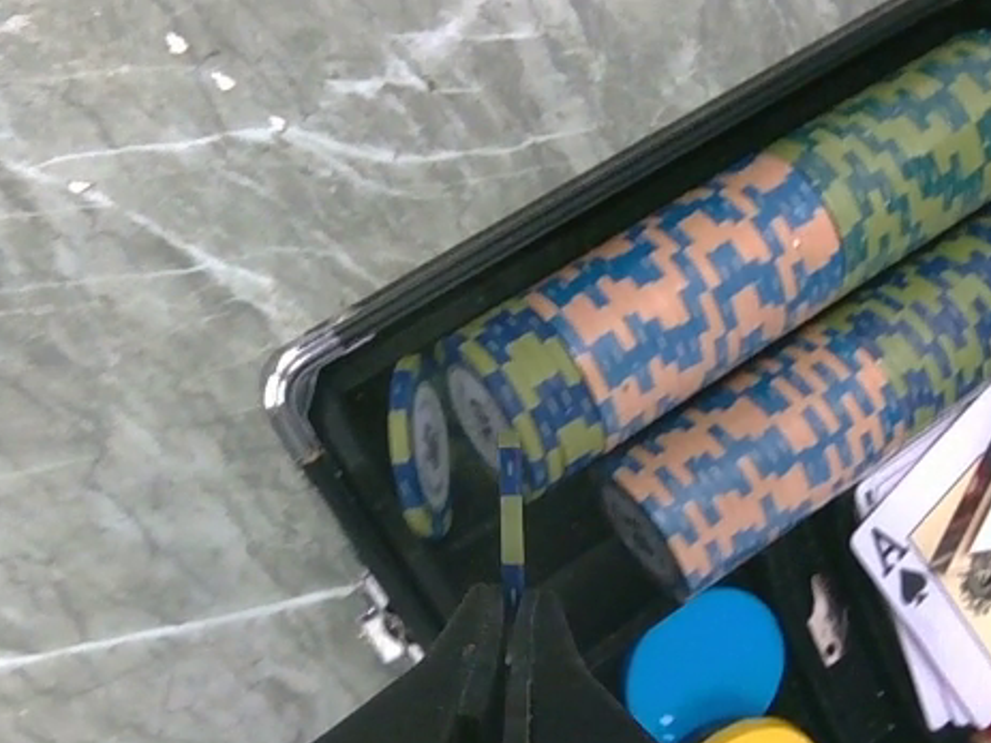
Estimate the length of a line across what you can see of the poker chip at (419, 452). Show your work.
Physical span ≈ 3.7 cm
Opposite edges: (419, 356), (419, 536)
Apparent span = 536 - 356 = 180 px
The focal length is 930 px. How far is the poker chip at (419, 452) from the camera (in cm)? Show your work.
Distance = focal length * physical span / apparent span = 930 * 3.7 / 180 = 19.1 cm
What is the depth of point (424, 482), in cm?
19.1
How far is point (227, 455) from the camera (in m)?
0.212
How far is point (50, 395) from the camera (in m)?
0.196
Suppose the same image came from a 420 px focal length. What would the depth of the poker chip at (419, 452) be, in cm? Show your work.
Distance = focal length * physical span / apparent span = 420 * 3.7 / 180 = 8.6 cm
